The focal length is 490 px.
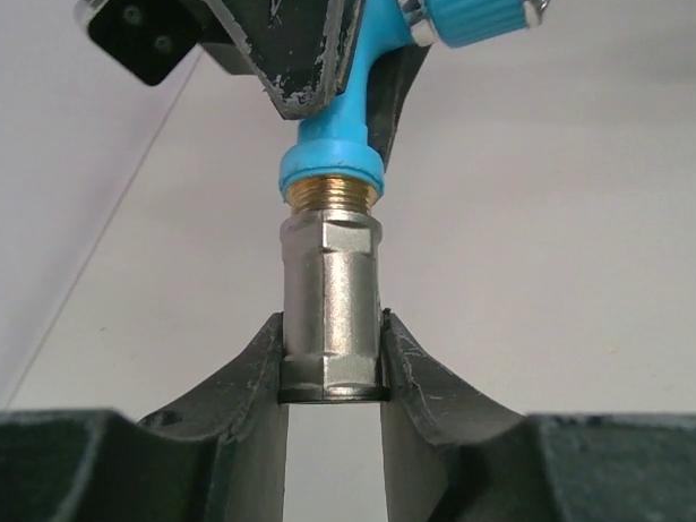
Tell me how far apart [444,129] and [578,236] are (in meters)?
0.17

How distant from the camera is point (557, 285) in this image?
0.36 metres

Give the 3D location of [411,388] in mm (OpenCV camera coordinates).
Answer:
(11, 23, 88)

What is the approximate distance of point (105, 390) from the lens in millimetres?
529

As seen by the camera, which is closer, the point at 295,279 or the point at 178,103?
the point at 295,279

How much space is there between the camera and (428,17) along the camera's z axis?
0.429 feet

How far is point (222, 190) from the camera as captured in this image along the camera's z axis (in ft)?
1.92

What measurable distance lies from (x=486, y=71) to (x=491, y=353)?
28.1cm

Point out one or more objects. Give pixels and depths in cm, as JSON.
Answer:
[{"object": "small silver hexagonal metal fitting", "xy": [332, 275], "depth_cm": 11.6}]

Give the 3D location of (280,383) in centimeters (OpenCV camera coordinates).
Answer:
(-1.5, 2.8, 10.9)

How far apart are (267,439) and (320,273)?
1.62 inches

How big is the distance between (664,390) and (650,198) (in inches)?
5.52

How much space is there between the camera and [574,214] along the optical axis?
381 mm

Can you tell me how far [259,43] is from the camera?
11.9cm

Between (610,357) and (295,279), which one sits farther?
(610,357)

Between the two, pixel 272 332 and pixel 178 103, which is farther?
pixel 178 103

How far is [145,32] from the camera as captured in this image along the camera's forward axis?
0.700 ft

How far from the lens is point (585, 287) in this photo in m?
0.35
